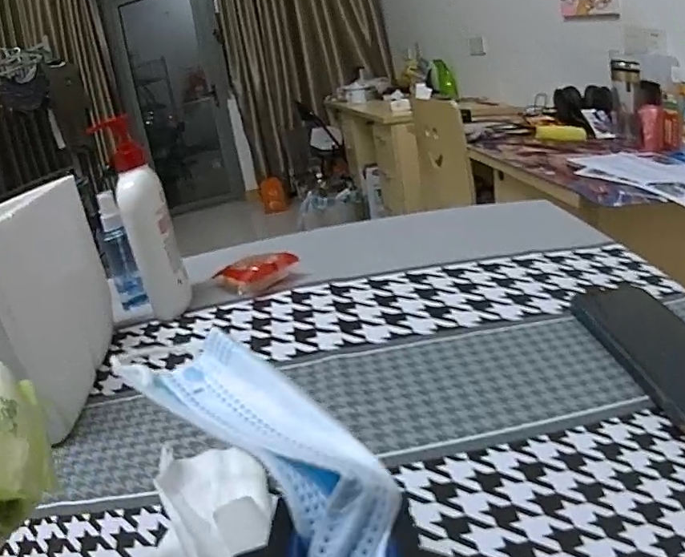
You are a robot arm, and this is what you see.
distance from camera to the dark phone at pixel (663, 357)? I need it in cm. 26.9 centimeters.
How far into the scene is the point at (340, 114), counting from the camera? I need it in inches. The depth is 120.1 inches.
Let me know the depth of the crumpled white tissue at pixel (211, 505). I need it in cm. About 21.3 centimeters from the camera.
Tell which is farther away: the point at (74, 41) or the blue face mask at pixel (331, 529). The point at (74, 41) is more distant.
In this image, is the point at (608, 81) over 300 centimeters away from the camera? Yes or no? no
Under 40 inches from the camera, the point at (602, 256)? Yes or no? yes
